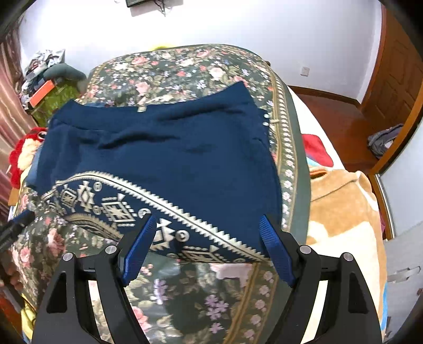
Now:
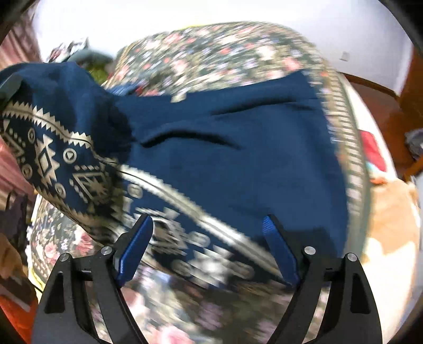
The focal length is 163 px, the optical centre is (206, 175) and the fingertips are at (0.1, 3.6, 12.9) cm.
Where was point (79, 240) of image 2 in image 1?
[51, 242]
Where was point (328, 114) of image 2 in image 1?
[271, 122]
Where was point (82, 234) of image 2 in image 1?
[54, 236]
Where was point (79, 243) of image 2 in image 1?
[52, 244]
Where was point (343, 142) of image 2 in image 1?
[281, 144]
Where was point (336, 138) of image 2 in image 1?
[275, 141]
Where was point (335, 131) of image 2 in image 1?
[275, 135]
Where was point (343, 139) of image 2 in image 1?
[282, 141]
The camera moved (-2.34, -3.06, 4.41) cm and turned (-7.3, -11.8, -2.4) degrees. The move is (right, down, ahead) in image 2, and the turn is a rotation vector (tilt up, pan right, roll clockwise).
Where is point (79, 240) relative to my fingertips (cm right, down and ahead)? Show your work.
In image 1: (51, 242)
Lens distortion: too large to triangulate
Depth by eye ≈ 21.7 cm
Right of the camera ≈ -23.7 cm
Down from the camera ≈ 12.2 cm
Offset = (right, down, depth) − fingertips = (-23.7, 12.2, 21.7) − (0.1, 3.6, 12.9) = (-23.8, 8.6, 8.8) cm
Is that point where the fingertips would close? no
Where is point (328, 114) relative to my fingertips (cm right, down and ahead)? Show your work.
In image 1: (271, 122)
Lens distortion: too large to triangulate
Depth by eye ≈ 20.6 cm
Right of the camera ≈ 20.8 cm
Down from the camera ≈ -10.4 cm
Offset = (right, down, depth) − fingertips = (20.8, -10.4, 20.6) − (0.1, 3.6, 12.9) = (20.7, -14.0, 7.7) cm
Is that point where the fingertips would close? no
